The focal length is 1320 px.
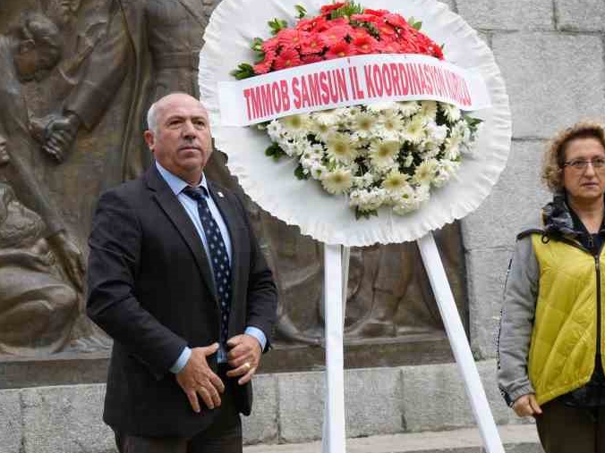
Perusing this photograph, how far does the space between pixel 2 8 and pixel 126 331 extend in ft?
8.86

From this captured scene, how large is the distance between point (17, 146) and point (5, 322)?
0.84 metres

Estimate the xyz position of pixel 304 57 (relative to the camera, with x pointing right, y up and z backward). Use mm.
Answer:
(9, 590, -4615)

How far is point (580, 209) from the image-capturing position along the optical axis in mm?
4853

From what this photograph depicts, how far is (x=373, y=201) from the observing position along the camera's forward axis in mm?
4666

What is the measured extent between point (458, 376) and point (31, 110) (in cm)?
246

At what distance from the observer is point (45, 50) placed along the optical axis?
645cm

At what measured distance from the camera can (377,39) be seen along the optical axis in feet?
15.3

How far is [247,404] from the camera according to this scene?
182 inches

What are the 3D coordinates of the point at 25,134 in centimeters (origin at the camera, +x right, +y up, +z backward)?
(-132, 44, -644)

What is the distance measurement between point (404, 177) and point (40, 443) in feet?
8.06

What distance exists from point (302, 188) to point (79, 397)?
2069 millimetres

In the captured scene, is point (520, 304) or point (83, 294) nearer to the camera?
point (520, 304)

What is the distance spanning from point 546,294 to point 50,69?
9.55 ft

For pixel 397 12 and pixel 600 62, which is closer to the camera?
pixel 397 12

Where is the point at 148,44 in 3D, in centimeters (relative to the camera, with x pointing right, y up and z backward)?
(-75, 90, -657)

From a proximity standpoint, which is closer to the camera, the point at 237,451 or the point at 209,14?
the point at 237,451

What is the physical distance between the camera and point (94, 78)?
6529mm

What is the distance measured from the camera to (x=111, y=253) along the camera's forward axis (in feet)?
14.4

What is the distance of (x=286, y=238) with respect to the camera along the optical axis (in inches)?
266

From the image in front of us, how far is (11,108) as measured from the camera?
6.41 m
